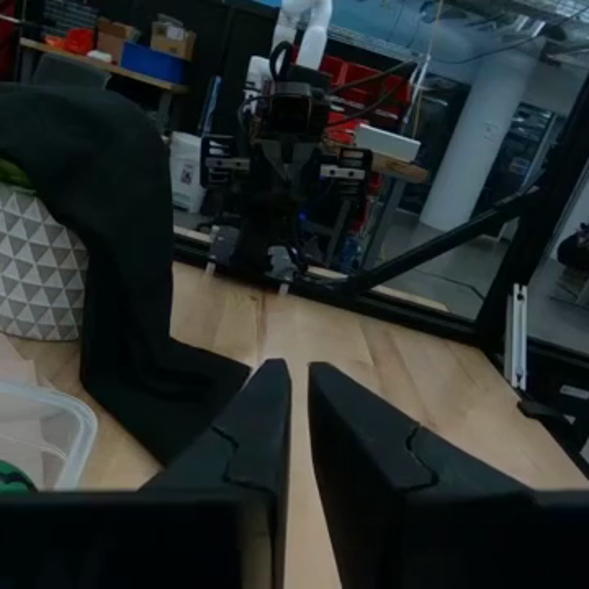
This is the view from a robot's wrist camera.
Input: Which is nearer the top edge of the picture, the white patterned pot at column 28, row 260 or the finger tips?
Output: The white patterned pot at column 28, row 260
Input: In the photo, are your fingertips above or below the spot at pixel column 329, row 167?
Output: Below
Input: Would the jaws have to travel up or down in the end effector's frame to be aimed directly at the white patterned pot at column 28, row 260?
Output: Down
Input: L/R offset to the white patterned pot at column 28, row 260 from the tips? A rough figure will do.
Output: Left by 20 cm
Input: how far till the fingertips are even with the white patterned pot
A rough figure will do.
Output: Approx. 32 cm
